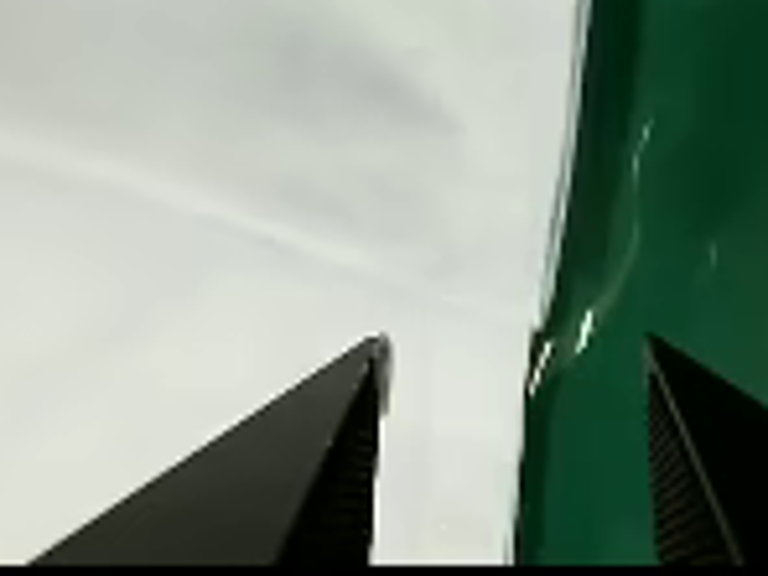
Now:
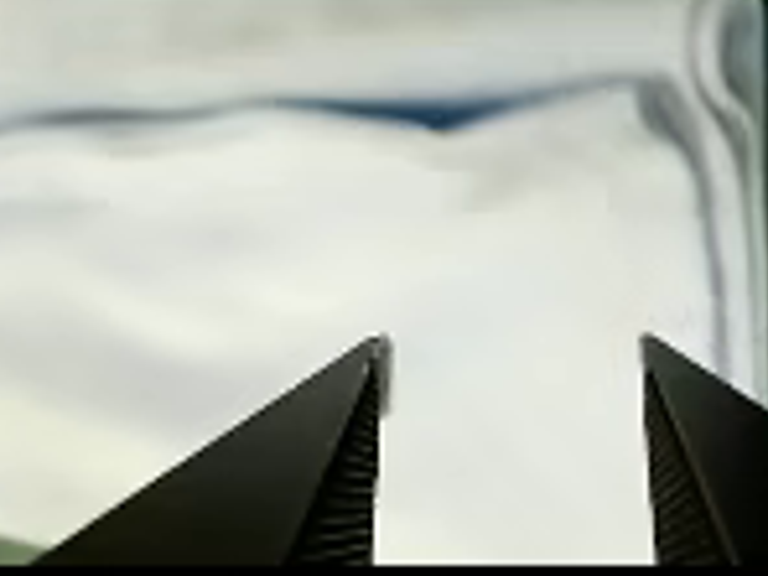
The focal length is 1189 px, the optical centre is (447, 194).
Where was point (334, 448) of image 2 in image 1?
on the gripper
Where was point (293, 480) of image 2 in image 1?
on the gripper
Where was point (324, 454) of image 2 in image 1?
on the gripper
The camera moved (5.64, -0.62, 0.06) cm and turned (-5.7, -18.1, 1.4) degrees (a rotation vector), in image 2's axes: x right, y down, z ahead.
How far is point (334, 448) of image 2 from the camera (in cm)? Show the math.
Same point in image 1: it moves with the camera, so can't triangulate
Estimated depth ≈ 13.1 cm
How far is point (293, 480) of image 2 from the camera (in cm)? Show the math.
Same point in image 1: it moves with the camera, so can't triangulate
Estimated depth ≈ 12.1 cm
